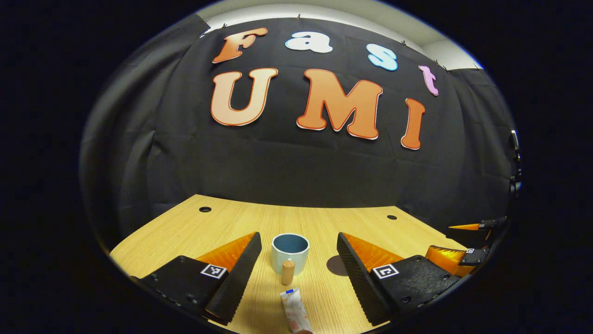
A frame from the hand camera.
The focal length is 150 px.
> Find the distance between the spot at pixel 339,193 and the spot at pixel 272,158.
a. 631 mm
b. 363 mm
b
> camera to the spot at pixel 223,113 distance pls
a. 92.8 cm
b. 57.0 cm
b
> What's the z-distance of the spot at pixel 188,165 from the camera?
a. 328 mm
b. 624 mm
b
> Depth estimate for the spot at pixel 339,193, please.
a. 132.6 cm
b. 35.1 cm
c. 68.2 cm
c
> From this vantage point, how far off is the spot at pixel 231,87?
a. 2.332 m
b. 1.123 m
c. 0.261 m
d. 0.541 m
d
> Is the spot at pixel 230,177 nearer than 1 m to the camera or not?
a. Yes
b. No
a
